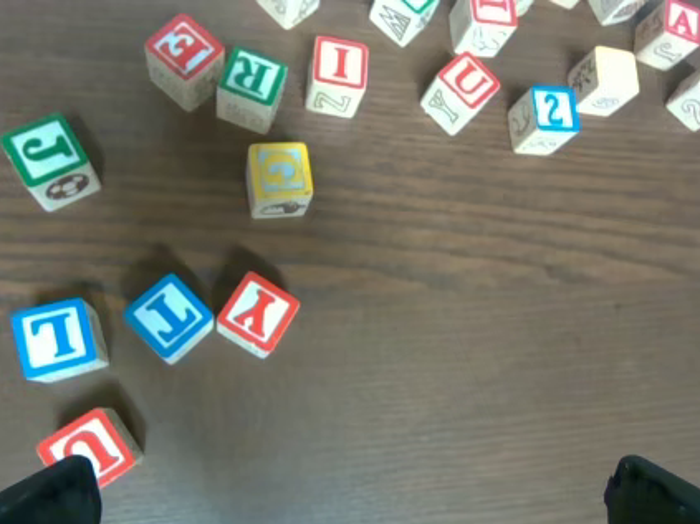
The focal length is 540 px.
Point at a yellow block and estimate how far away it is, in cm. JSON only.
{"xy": [280, 166], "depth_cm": 27.5}
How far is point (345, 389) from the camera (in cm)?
29.1
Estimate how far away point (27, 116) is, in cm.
28.1
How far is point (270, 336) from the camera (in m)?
0.257
